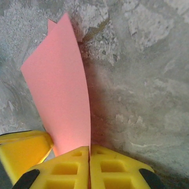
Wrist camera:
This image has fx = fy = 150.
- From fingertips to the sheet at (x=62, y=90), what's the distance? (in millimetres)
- 46 mm
